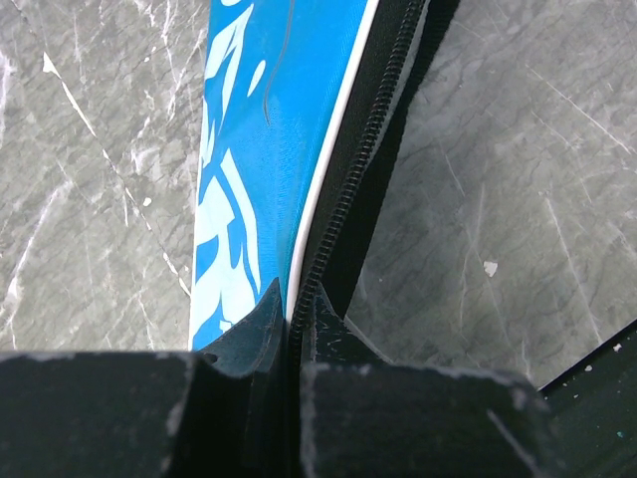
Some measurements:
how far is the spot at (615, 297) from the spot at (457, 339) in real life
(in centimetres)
9.7 centimetres
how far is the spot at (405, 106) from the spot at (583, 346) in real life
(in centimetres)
19.0 centimetres
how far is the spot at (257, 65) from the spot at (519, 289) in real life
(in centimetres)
19.9 centimetres
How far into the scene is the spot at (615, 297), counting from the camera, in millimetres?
231 millimetres
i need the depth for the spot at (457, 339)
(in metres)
0.240 metres
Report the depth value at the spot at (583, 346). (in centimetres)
22.9 centimetres
